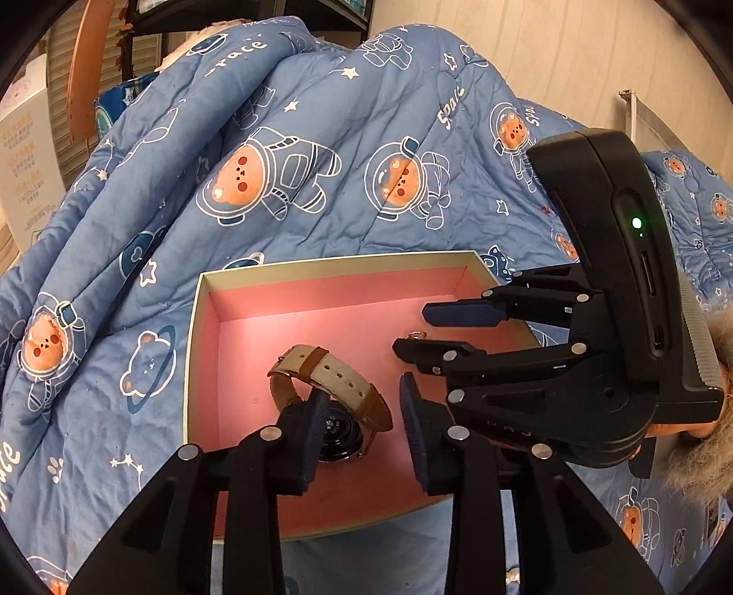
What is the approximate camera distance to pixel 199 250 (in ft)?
0.595

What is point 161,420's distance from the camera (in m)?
0.130

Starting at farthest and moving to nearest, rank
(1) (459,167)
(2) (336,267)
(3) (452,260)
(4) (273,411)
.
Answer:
(1) (459,167), (3) (452,260), (2) (336,267), (4) (273,411)

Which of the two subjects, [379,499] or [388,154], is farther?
[388,154]

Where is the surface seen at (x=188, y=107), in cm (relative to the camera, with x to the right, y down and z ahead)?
(-14.0, -15.9, 14.6)

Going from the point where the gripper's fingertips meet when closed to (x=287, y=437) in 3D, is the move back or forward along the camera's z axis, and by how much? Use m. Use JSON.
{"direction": "back", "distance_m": 0.053}

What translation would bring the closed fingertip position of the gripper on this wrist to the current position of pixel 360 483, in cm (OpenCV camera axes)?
(-0.3, 6.1, 0.3)

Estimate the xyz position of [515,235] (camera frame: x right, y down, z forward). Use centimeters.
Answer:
(18.9, -9.3, 31.1)

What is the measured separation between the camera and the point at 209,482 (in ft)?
0.201

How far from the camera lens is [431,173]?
25.2 cm

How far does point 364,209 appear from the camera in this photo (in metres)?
0.240

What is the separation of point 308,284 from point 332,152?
0.112m

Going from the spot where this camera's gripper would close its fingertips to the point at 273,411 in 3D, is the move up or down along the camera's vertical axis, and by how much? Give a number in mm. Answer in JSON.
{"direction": "down", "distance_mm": 27}

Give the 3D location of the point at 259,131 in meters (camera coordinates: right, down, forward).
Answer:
(-0.082, -0.136, 0.173)

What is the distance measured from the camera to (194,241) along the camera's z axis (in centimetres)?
17.6

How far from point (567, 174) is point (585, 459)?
9.1 centimetres

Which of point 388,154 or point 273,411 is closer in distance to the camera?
point 273,411

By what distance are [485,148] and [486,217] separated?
0.299ft

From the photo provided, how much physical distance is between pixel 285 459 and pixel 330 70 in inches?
10.69

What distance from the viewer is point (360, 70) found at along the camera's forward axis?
6.73 inches

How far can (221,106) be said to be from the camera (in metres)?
0.167

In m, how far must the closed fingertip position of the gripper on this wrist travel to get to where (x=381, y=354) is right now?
0.061

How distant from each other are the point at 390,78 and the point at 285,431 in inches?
10.64

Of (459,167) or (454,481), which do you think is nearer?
(454,481)

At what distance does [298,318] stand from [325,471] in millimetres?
108

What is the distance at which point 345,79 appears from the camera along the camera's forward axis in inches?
6.67

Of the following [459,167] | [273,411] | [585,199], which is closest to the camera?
[585,199]
